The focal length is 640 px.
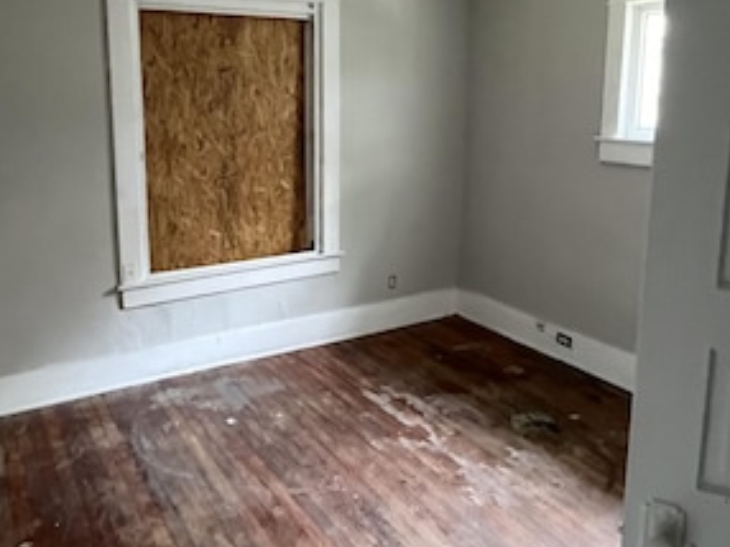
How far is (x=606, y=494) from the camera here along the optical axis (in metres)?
2.59

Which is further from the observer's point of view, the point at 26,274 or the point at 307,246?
the point at 307,246

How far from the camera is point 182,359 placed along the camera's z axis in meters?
3.50

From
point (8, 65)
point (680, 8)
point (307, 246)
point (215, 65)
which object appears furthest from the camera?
point (307, 246)

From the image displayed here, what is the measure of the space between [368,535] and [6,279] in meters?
1.96

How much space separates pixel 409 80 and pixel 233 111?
1137mm

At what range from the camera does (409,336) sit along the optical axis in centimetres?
410

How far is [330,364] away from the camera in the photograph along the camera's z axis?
3.69m

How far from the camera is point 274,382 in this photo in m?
3.47

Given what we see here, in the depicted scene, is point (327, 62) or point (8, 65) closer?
point (8, 65)

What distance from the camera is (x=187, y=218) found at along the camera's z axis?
3.36 m

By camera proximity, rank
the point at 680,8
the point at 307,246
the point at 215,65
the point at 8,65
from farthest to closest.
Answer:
1. the point at 307,246
2. the point at 215,65
3. the point at 8,65
4. the point at 680,8

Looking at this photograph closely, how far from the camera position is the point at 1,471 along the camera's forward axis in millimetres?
2668

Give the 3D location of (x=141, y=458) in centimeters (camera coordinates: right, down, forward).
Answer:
(-93, 74, 278)

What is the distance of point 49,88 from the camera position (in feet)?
9.22

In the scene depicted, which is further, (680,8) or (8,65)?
(8,65)

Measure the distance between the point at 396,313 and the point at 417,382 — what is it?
2.53 ft

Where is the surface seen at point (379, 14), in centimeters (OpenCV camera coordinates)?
(8, -154, 360)

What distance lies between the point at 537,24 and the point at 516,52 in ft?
0.70

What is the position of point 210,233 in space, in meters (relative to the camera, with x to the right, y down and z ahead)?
(-0.84, -0.24, 3.45)

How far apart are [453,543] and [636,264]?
5.44ft

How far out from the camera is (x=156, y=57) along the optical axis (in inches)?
120

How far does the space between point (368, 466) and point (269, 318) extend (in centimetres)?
127
